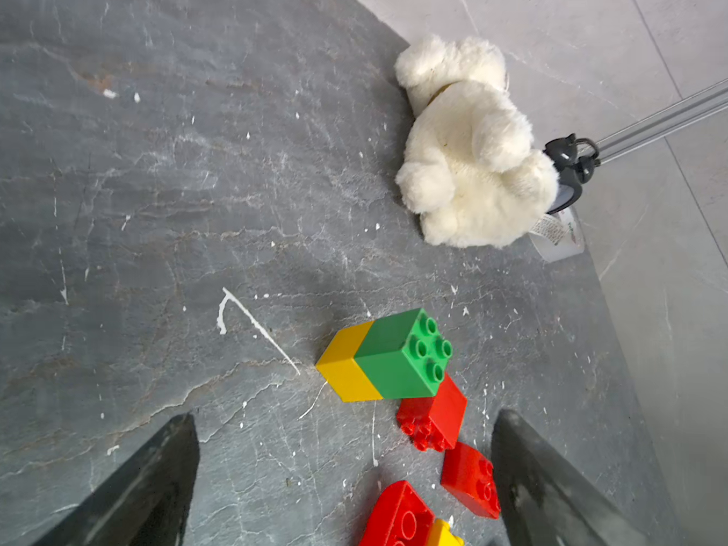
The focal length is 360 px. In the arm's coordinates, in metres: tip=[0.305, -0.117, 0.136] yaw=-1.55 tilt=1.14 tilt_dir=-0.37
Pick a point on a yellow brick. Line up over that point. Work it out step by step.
Yellow brick: pixel (340, 370)
Where the gripper would land: (188, 448)
Gap right in the image ≈ 0.079 m
Gap up in the image ≈ 0.040 m
Image right, in the arm's axes = (cos(yaw), sin(yaw)) = (cos(-1.55), sin(-1.55)) = (0.021, -1.000)
Image up, in the arm's axes = (-sin(yaw), cos(yaw)) = (1.000, 0.021)
Move = gap right · image right + gap up · image up = 0.079 · (0.021, -1.000) + 0.040 · (1.000, 0.021) = (0.042, -0.078) m
Target = tip + move = (0.305, -0.117) + (0.042, -0.078) = (0.347, -0.195) m
Distance to move = √(0.042² + (-0.078)²) = 0.089 m
Already lined up (within 0.02 m)? 0.089 ≥ 0.02, so no
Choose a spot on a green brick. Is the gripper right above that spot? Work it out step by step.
Green brick: pixel (404, 353)
Where the gripper would land: (188, 448)
Gap right in the image ≈ 0.077 m
Gap up in the image ≈ 0.039 m
Image right, in the arm's axes = (cos(yaw), sin(yaw)) = (cos(-1.55), sin(-1.55)) = (0.021, -1.000)
Image up, in the arm's axes = (-sin(yaw), cos(yaw)) = (1.000, 0.021)
Move = gap right · image right + gap up · image up = 0.077 · (0.021, -1.000) + 0.039 · (1.000, 0.021) = (0.041, -0.076) m
Target = tip + move = (0.305, -0.117) + (0.041, -0.076) = (0.346, -0.193) m
Distance to move = √(0.041² + (-0.076)²) = 0.086 m
Lined up (within 0.02 m)? 0.086 ≥ 0.02, so no
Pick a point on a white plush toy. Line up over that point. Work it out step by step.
White plush toy: pixel (476, 179)
Where the gripper would land: (188, 448)
Gap right in the image ≈ 0.201 m
Gap up in the image ≈ 0.209 m
Image right, in the arm's axes = (cos(yaw), sin(yaw)) = (cos(-1.55), sin(-1.55)) = (0.021, -1.000)
Image up, in the arm's axes = (-sin(yaw), cos(yaw)) = (1.000, 0.021)
Move = gap right · image right + gap up · image up = 0.201 · (0.021, -1.000) + 0.209 · (1.000, 0.021) = (0.213, -0.197) m
Target = tip + move = (0.305, -0.117) + (0.213, -0.197) = (0.518, -0.314) m
Distance to move = √(0.213² + (-0.197)²) = 0.290 m
Already lined up (within 0.02 m)? 0.290 ≥ 0.02, so no
